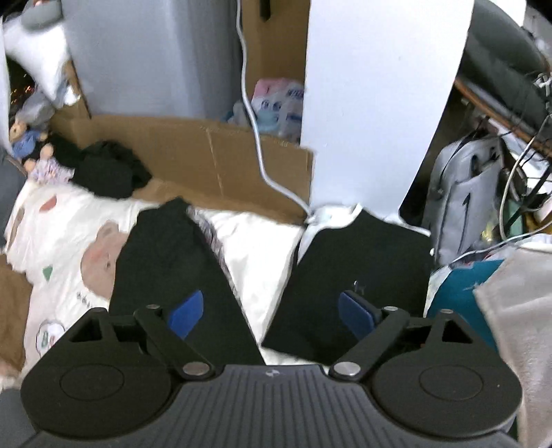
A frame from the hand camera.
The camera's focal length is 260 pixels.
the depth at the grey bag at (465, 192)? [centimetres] About 41.5 cm from the camera.
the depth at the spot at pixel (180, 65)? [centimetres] About 48.7 cm from the camera.
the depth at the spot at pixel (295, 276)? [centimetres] About 47.6 cm from the camera.
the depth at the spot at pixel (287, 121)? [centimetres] About 70.3 cm from the camera.
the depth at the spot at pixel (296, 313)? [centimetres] About 43.2 cm from the camera.
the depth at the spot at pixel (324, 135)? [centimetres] About 43.0 cm from the camera.
